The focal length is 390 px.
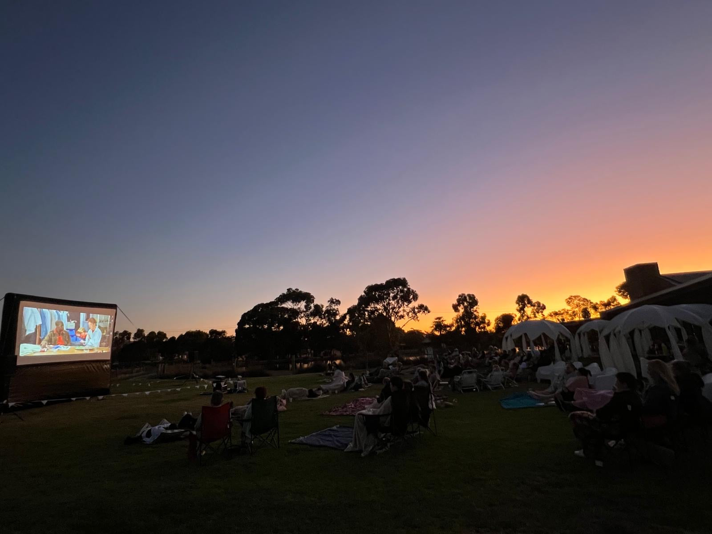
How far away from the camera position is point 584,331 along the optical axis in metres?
24.3

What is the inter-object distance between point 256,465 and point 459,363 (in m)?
15.6

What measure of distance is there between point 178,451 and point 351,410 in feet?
16.3

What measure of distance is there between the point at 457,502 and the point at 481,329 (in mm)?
54503

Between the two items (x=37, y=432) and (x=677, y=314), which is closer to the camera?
(x=37, y=432)

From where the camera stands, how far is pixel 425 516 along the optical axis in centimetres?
382

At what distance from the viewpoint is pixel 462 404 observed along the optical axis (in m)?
11.6

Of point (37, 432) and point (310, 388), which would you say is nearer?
point (37, 432)

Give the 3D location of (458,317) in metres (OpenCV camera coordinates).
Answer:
(15.04, 7.41, 56.62)

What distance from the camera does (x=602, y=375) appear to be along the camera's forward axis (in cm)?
890

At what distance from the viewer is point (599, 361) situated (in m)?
20.5

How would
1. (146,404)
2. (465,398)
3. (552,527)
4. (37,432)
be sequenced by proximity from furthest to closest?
(146,404) > (465,398) > (37,432) > (552,527)

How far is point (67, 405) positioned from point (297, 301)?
3599 cm

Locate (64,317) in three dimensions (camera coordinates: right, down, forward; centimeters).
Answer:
(-1342, 230, 1777)

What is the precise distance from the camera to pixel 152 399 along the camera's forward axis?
17.0 m

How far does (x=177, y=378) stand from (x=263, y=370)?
7912 mm

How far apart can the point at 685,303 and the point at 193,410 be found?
2224 cm

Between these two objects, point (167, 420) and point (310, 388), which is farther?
point (310, 388)

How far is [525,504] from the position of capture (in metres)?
3.97

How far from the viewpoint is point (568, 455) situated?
5.49 m

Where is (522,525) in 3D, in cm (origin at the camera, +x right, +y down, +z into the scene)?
(152, 236, 353)

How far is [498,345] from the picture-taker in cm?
5159

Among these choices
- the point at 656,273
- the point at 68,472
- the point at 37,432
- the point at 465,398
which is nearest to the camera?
the point at 68,472
